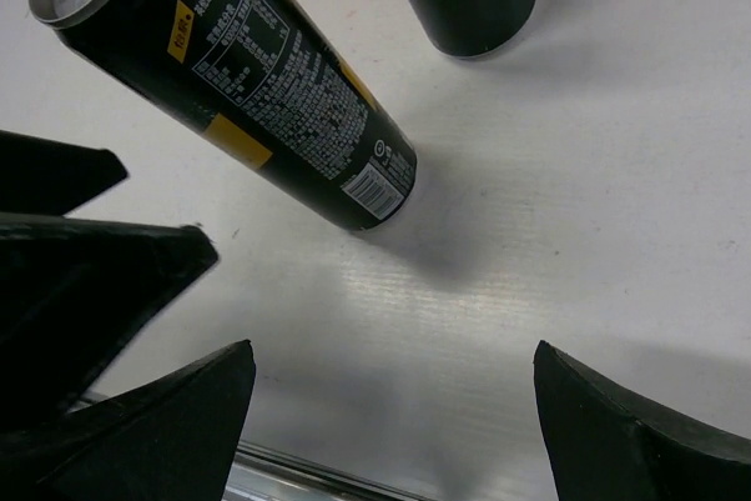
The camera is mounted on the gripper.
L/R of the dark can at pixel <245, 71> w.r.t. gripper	left
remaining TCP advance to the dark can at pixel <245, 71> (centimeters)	6.4
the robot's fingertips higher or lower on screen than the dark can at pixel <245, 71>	lower
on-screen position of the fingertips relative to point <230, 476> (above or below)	above
